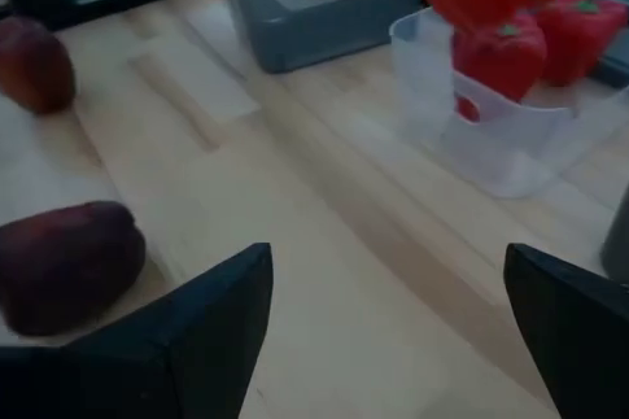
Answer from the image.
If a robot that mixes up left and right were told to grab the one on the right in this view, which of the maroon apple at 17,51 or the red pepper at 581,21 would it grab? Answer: the maroon apple
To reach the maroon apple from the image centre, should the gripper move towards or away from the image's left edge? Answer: towards
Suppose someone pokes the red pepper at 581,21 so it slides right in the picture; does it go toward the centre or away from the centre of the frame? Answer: away from the centre
